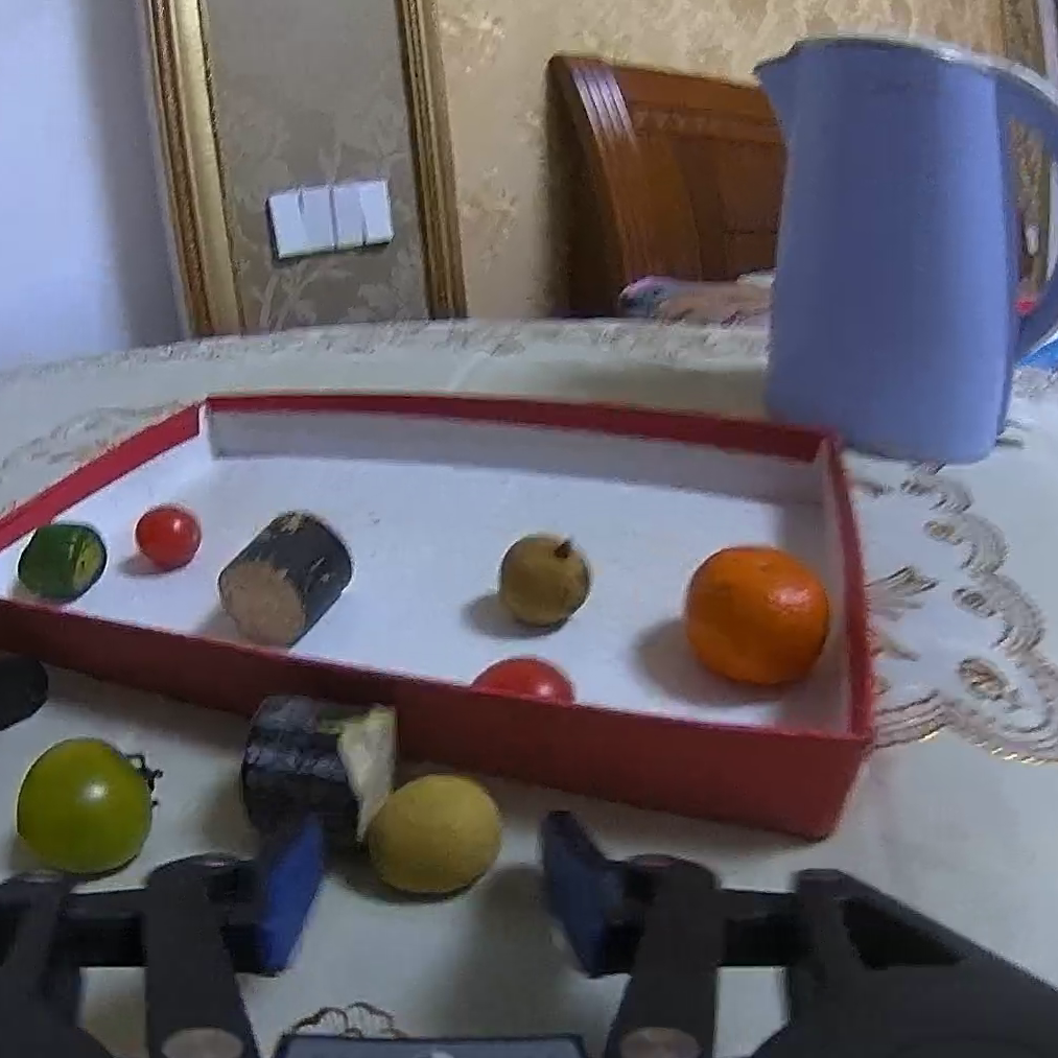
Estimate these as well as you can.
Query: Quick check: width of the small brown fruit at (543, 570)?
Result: The small brown fruit at (543, 570) measures 2.8 cm across.
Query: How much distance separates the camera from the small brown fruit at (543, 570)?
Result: The distance between the camera and the small brown fruit at (543, 570) comes out to 23.7 cm.
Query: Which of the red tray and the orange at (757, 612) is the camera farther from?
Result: Between the red tray and the orange at (757, 612), the object deeper in the scene is the red tray.
